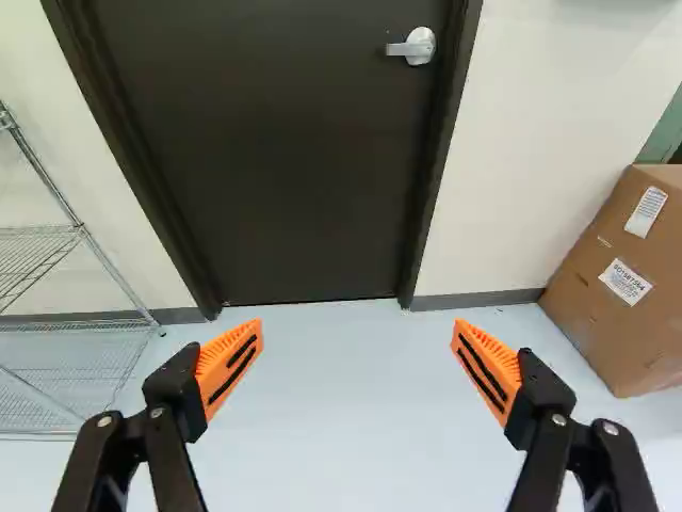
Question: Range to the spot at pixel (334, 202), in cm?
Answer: 98.6 cm

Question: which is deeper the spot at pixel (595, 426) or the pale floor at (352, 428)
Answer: the pale floor at (352, 428)

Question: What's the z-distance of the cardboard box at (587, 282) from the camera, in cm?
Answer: 102.8 cm

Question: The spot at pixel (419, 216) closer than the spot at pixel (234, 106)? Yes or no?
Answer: no

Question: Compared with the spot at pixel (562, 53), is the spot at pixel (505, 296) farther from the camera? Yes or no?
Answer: yes

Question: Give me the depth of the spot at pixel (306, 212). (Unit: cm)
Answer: 100.5 cm

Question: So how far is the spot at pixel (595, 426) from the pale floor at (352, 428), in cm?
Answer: 93.2 cm

